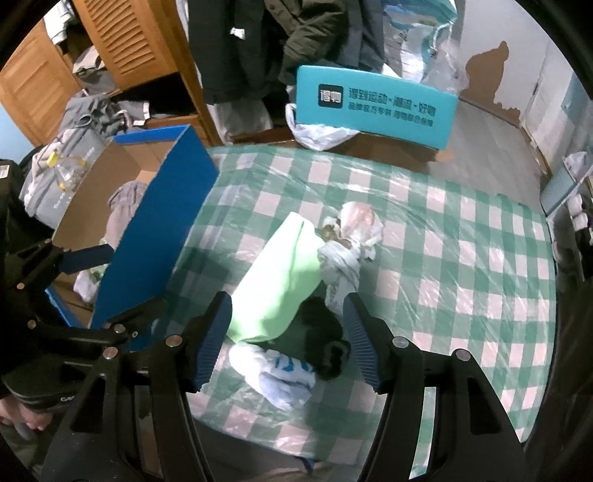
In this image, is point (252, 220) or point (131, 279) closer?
point (131, 279)

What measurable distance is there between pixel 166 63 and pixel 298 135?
54.6cm

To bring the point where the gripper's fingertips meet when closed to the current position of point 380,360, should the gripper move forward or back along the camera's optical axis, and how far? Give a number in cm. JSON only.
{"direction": "back", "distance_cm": 6.3}

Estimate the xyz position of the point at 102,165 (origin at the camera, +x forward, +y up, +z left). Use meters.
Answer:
(0.313, 0.141, 0.351)

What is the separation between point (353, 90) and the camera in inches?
14.56

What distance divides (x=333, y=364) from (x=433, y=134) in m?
0.472

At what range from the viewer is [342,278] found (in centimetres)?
23.4

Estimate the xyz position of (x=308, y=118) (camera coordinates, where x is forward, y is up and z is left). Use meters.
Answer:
(0.444, 0.261, -0.047)

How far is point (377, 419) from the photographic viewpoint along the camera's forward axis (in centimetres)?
17.8

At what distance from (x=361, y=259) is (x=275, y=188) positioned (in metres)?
0.157

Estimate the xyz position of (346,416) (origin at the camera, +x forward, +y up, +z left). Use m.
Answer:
(0.186, -0.191, -0.064)

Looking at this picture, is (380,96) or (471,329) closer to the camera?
(471,329)

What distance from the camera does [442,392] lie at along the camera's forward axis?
54 mm

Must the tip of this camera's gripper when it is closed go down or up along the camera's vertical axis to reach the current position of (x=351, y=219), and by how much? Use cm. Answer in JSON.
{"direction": "up", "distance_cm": 6.0}

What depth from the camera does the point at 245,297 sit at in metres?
0.260

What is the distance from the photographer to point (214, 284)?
268 mm

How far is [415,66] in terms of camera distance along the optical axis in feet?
1.039

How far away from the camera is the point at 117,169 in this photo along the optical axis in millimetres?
350

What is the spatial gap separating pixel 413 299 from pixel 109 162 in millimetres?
555

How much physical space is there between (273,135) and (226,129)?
170 millimetres

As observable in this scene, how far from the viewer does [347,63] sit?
0.367 metres

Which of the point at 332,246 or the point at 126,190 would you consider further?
the point at 126,190

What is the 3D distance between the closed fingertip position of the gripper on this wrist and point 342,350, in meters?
0.106

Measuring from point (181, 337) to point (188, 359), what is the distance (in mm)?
12

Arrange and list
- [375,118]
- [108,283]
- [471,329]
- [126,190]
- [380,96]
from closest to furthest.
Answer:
[108,283] → [471,329] → [126,190] → [380,96] → [375,118]

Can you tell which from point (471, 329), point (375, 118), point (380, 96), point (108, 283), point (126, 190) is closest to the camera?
point (108, 283)

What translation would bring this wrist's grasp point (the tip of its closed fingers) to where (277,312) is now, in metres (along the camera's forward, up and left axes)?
(0.121, -0.045, 0.012)
